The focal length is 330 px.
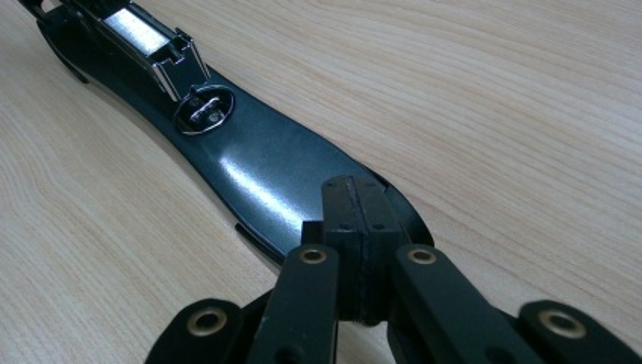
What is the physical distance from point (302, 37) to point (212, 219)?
115 millimetres

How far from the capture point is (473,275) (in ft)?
0.384

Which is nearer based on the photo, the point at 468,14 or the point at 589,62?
the point at 589,62

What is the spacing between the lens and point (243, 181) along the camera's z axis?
0.413 feet

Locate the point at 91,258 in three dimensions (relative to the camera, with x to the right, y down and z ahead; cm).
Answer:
(-9.1, 3.0, 13.0)

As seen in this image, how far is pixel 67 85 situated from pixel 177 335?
18.8 centimetres

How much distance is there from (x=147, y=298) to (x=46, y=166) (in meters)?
0.089

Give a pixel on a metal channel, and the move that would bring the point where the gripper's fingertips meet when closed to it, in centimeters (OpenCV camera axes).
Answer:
(143,35), offset (-7.8, -6.6, 1.5)

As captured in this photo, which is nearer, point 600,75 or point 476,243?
point 476,243

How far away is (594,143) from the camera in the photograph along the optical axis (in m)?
0.139

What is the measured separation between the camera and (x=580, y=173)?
13.3cm

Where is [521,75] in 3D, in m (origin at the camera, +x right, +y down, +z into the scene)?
(0.099, -0.053, 0.160)

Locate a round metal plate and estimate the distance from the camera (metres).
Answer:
(203, 112), 0.141 metres

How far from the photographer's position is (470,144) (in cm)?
14.3

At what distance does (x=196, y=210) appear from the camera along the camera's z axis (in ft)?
0.450

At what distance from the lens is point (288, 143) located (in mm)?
133

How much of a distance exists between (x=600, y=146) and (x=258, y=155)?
14.4 centimetres

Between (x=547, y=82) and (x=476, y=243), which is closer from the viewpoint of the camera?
(x=476, y=243)

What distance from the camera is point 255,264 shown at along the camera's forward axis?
0.124 metres
